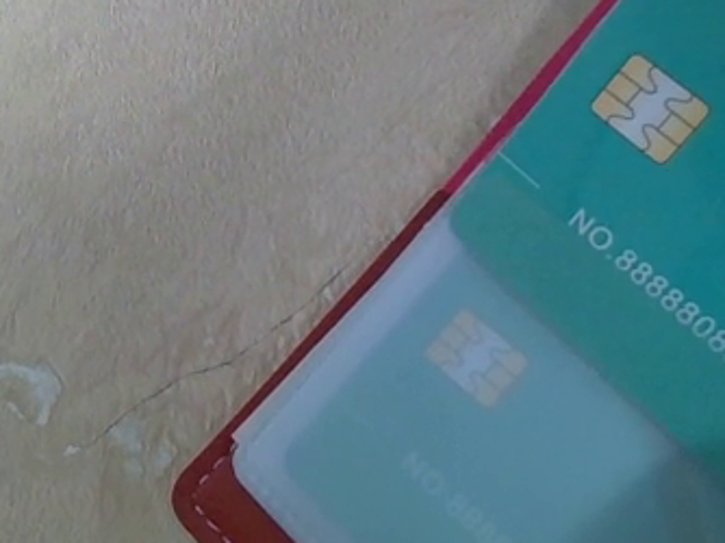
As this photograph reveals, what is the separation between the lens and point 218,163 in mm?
131

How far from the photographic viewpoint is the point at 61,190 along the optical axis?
0.136 m

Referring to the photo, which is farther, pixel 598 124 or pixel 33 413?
pixel 33 413

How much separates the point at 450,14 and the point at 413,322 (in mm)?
49

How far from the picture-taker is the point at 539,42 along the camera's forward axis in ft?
0.407

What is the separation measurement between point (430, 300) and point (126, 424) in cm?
5.0

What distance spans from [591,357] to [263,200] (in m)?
0.053

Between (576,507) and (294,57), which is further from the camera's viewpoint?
(294,57)

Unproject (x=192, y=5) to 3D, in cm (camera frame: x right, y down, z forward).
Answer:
(-2.9, -4.4, 13.7)

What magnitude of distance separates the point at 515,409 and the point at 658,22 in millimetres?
50

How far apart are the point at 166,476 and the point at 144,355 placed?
1.8 centimetres

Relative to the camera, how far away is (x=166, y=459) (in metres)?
0.124

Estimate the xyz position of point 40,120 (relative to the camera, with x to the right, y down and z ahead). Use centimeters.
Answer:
(-5.5, -2.6, 13.9)

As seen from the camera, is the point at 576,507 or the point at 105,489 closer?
the point at 576,507

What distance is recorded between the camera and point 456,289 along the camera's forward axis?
11.0 cm

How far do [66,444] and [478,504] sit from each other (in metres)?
0.063

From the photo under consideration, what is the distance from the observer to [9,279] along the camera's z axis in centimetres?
13.5

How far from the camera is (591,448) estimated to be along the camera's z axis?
0.339ft

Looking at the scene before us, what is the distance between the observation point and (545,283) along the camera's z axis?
4.18 inches

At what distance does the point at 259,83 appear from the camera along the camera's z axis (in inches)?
5.20

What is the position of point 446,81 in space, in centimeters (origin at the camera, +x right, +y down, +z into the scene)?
(1.2, -2.8, 12.6)
